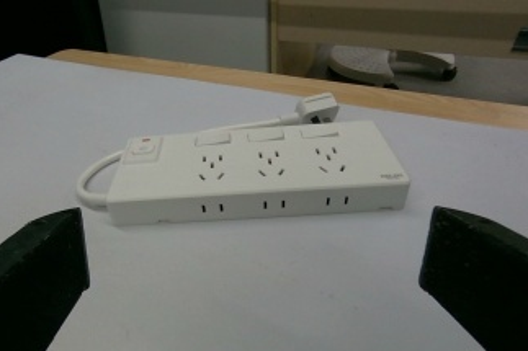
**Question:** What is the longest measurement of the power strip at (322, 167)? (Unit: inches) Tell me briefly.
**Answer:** close to 8.2 inches

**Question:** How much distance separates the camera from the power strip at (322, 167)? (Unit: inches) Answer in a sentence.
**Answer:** It's 10.1 inches away.

